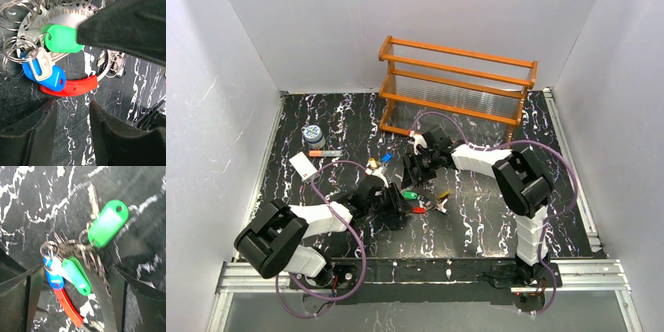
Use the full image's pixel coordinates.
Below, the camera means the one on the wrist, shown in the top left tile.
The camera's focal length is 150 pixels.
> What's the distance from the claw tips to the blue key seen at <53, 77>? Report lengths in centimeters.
3.8 cm
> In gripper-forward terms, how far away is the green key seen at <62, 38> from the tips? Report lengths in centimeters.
2.6 cm
